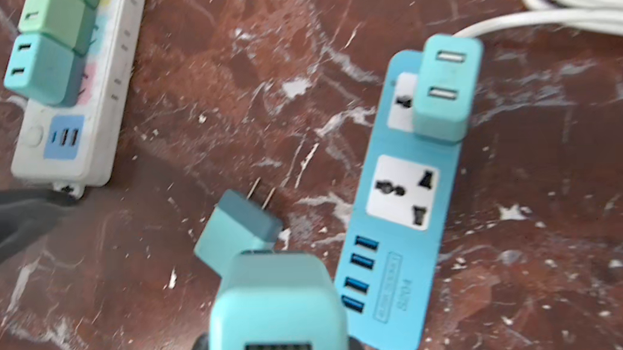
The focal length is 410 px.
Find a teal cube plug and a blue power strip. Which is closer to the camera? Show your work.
Teal cube plug: pixel (44, 68), depth ≈ 30.1 cm
Blue power strip: pixel (386, 271), depth ≈ 22.2 cm
Comparison: 22.2 < 30.1
Answer: blue power strip
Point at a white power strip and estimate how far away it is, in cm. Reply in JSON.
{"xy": [65, 145], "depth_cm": 32.0}
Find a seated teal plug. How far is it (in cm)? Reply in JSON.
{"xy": [450, 63], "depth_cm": 19.7}
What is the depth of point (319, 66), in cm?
30.4
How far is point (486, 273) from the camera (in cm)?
23.3
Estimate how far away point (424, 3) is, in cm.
29.1
